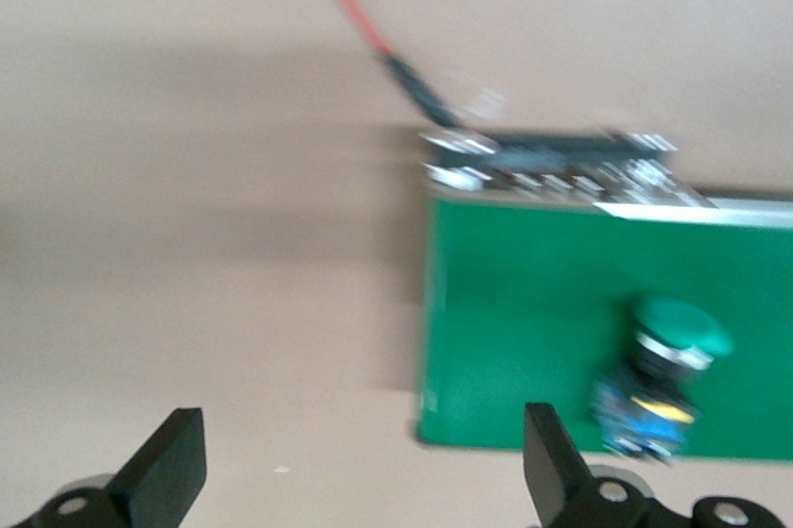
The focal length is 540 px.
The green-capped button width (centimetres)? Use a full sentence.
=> The real-world width of the green-capped button is close to 2.3 centimetres.
